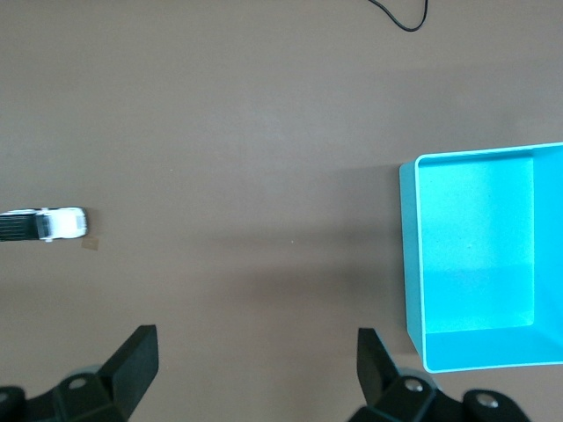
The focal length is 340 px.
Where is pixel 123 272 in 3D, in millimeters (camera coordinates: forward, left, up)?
(588, 278, -105)

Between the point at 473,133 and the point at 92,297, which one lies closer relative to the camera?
the point at 473,133

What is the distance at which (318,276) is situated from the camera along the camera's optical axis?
1.909ft

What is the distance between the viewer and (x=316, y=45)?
0.542m

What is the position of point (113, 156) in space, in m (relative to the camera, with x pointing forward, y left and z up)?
(0.567, 0.285, 0.093)

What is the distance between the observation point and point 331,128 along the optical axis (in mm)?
556

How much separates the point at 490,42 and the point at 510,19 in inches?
1.76

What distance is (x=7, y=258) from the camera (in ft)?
1.932

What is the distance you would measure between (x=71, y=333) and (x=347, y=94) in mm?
633

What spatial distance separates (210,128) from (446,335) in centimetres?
53.1

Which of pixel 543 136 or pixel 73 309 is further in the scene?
pixel 73 309

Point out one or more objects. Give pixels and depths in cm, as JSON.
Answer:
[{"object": "bin", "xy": [410, 255], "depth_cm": 53.1}]

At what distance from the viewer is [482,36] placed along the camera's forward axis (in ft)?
1.758

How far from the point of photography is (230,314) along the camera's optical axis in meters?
0.591

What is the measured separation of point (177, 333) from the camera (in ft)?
1.959

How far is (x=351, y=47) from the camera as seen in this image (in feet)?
1.777

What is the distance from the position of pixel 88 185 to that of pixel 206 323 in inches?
12.23

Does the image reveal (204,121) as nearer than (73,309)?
Yes
